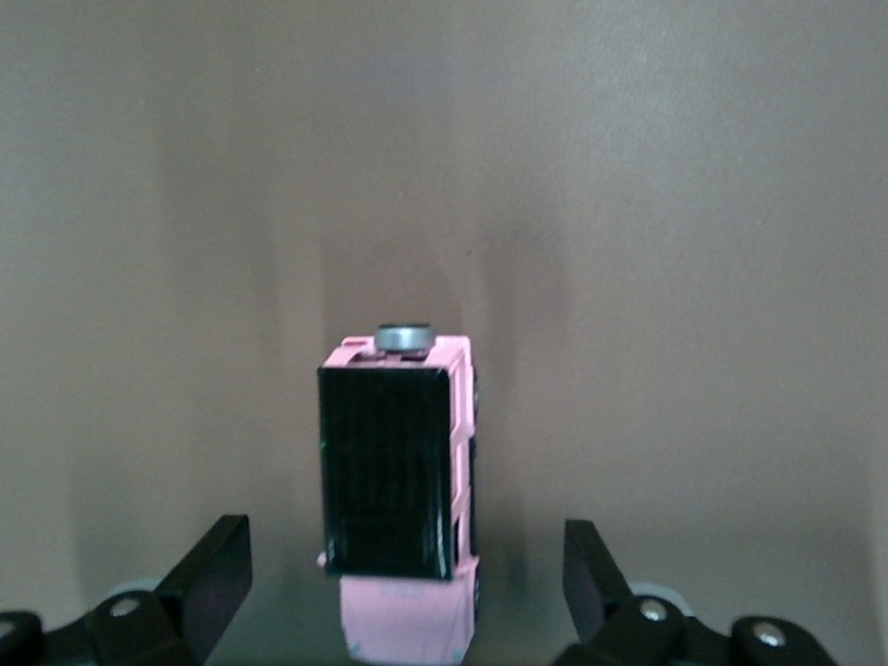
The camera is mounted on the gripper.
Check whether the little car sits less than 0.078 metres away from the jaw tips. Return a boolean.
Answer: True
